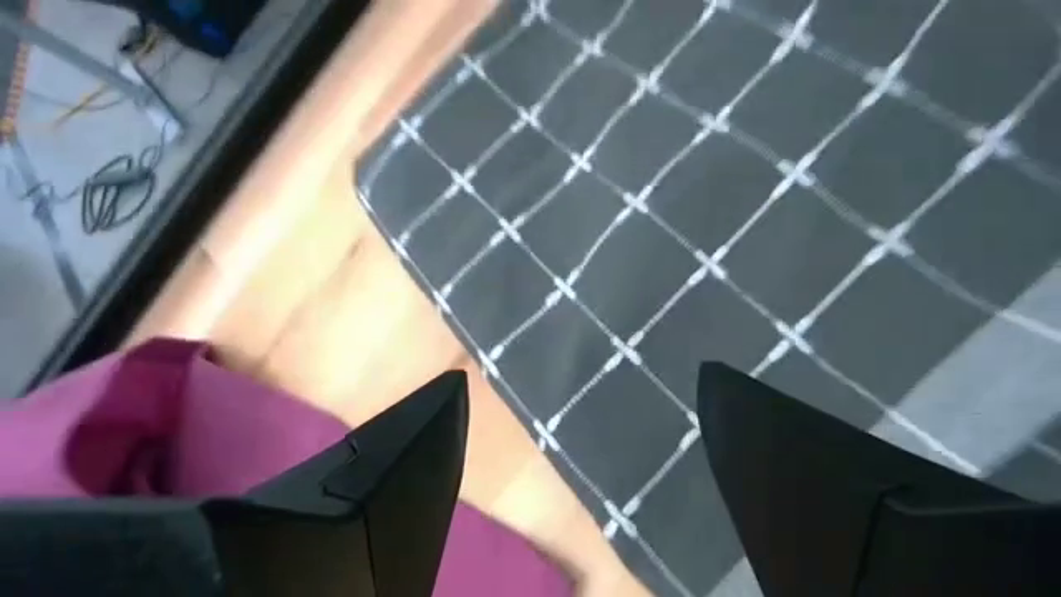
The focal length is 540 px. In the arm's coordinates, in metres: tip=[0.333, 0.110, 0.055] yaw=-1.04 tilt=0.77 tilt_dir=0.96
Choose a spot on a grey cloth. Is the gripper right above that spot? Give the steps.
Grey cloth: pixel (687, 181)
Spot straight below the gripper: (635, 424)
Offset right in the picture ≈ 0.020 m
Offset up in the picture ≈ 0.074 m
Picture right, in the arm's axes = (cos(yaw), sin(yaw)) = (cos(-1.04), sin(-1.04)) = (0.506, -0.862)
Picture up, in the arm's axes = (-sin(yaw), cos(yaw)) = (0.862, 0.506)
Move = offset right · picture right + offset up · picture up = 0.020 · (0.506, -0.862) + 0.074 · (0.862, 0.506) = (0.074, 0.020) m
Goal = tip + move = (0.333, 0.110) + (0.074, 0.020) = (0.407, 0.130) m
Length of the move = √(0.074² + 0.020²) = 0.077 m
Lined up (within 0.02 m)? 0.077 ≥ 0.02, so no
